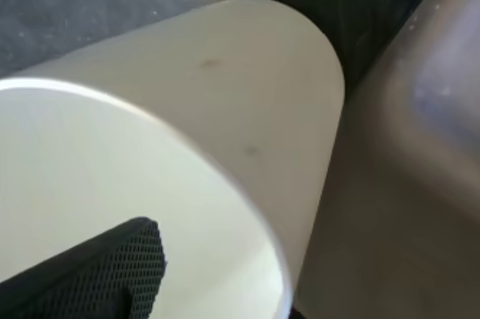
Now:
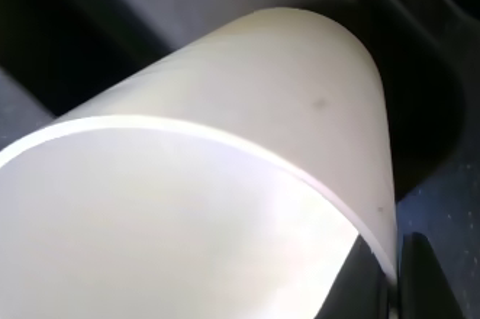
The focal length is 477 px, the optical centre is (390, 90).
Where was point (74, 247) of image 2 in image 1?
out of view
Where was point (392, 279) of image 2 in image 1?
on the gripper
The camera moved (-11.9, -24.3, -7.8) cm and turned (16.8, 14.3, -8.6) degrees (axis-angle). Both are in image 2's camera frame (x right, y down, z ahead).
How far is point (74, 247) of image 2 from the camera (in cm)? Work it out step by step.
Match in image 1: out of view, so can't triangulate
Depth ~ 9.0 cm
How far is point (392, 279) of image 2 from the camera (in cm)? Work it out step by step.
Match in image 1: it moves with the camera, so can't triangulate
Depth ~ 7.4 cm
